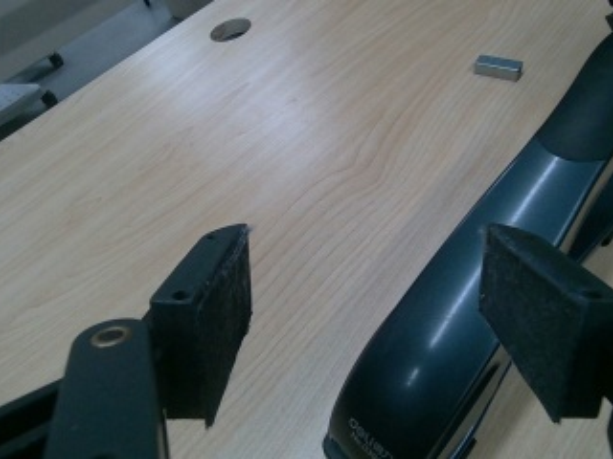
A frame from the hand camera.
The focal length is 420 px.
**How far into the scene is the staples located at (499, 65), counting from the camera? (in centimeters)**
approx. 31.8 centimeters

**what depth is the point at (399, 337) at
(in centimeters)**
approx. 14.8 centimeters

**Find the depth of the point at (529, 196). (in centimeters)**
approx. 14.8 centimeters

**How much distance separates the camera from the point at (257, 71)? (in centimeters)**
approx. 41.1 centimeters

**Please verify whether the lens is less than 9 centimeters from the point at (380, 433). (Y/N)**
N

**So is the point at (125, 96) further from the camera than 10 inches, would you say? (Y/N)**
Y

